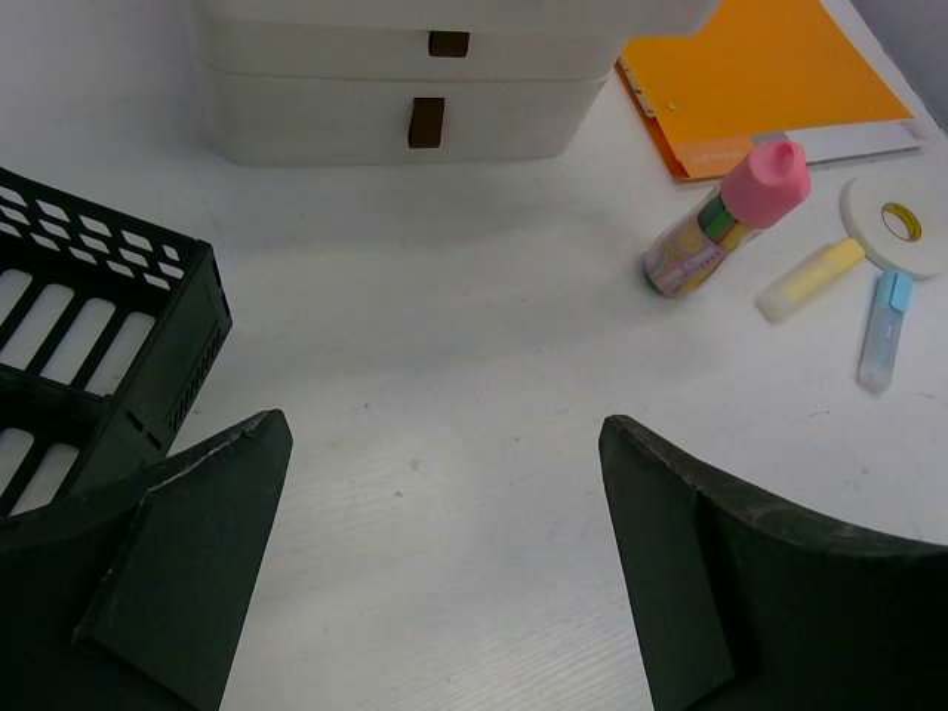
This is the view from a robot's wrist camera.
How far is the yellow marker located at (785, 296) laterally from where the fingertips are? Tell me briefly.
Estimate: 25.6 centimeters to the right.
how far forward along the approach axis is the yellow marker located at (785, 296) relative to the finger tips
Tell me briefly.
Still 24.5 centimeters.
